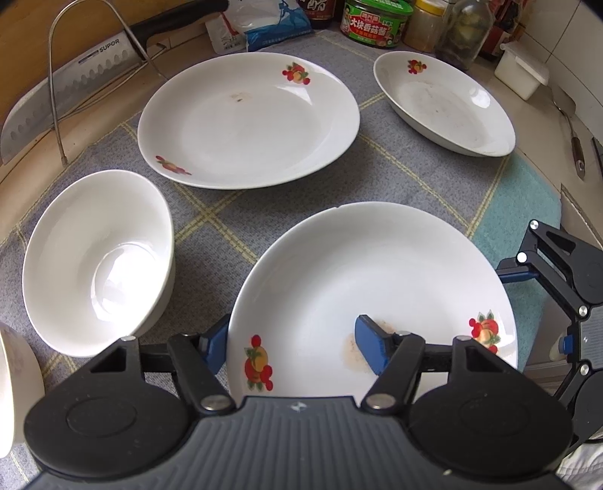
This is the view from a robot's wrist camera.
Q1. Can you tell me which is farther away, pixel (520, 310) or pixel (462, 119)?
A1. pixel (462, 119)

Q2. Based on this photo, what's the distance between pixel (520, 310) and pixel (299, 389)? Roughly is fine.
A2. approx. 200 mm

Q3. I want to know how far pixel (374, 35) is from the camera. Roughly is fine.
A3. approx. 304 mm

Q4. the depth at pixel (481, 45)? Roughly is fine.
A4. approx. 276 mm

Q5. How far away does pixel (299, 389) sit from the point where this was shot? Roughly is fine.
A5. approx. 141 mm

